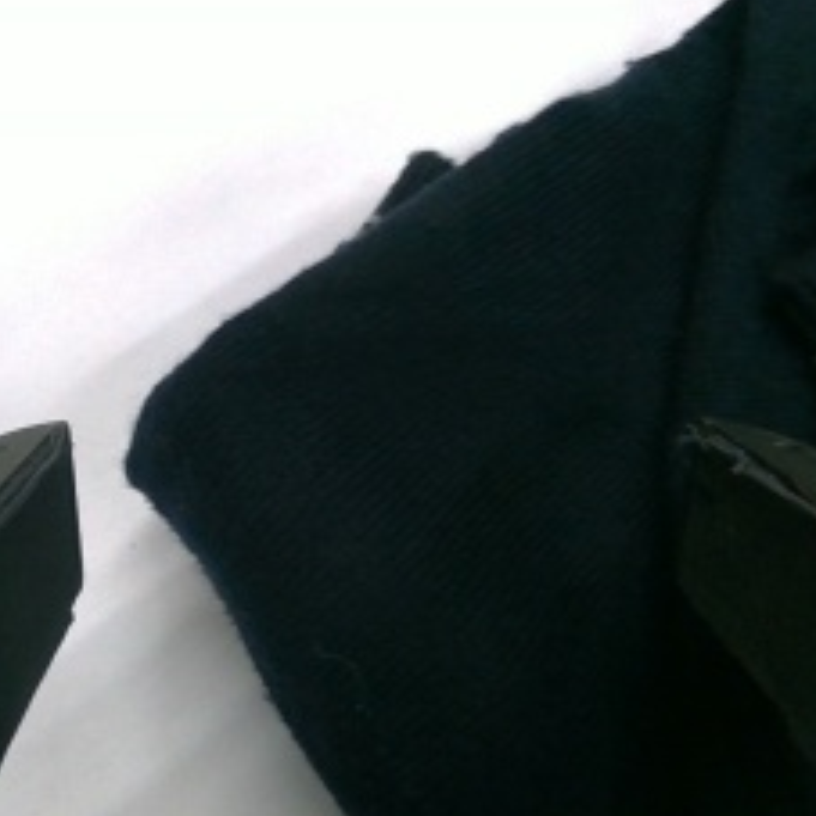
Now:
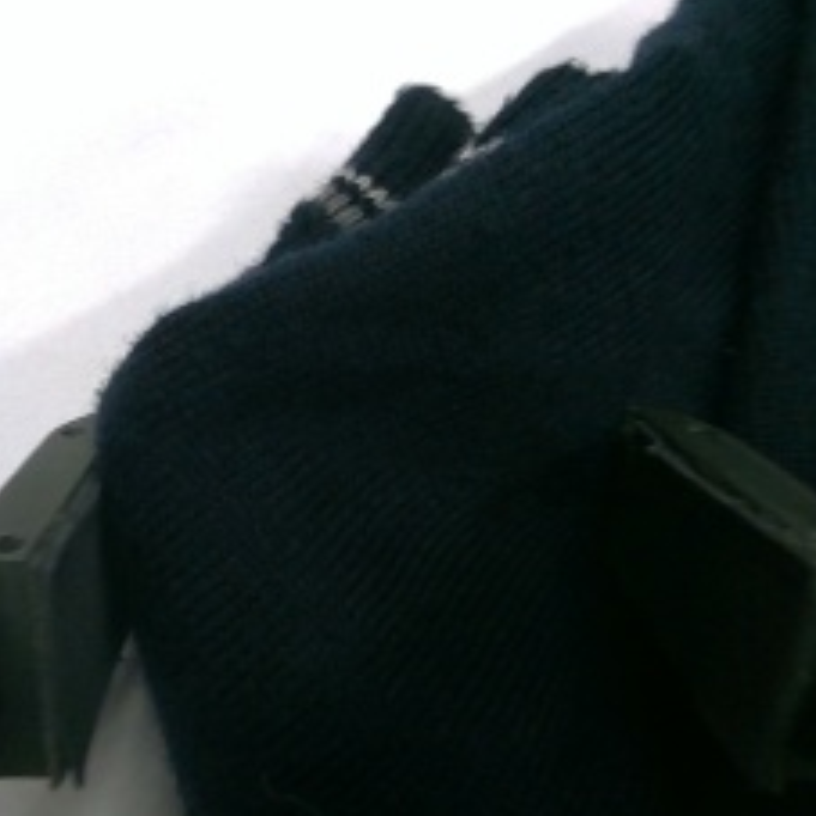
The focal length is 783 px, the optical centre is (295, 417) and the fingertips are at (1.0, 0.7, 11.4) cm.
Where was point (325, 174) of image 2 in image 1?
[360, 220]
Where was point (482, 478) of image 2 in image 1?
[488, 433]
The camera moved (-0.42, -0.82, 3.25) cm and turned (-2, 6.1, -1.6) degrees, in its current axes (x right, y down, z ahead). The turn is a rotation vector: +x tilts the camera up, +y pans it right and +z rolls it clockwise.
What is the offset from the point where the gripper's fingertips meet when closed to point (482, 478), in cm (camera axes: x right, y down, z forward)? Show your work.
In image 1: (488, 433)
Lens distortion: small
Without the rotation = (488, 433) rotated by (2, -6.1, 1.6) degrees = (401, 410)
Disparity in x = 401 - 482 = -81 px
Pixels from centre = 401 - 295 = 106 px
Depth = (focal length · move right - pixels from centre · move ahead) / disparity = (783 · (-0.42) - 106 · 3.25) / (-81) = (-328.86 - 344.5) / (-81) = -673.36 / (-81) = 8.3 cm
Right of the camera = (x - centre x) · depth / focal length = (482 - 295) · 8.3 / 783 = 2.0 cm
Down from the camera = (y - centre y) · depth / focal length = (478 - 417) · 8.3 / 783 = 0.6 cm
Offset = (right, down, depth) - fingertips = (2.0, 0.6, 8.3) - (1.0, 0.7, 11.4) = (1.0, -0.1, -3.1) cm
Is that point where the fingertips would close? maybe
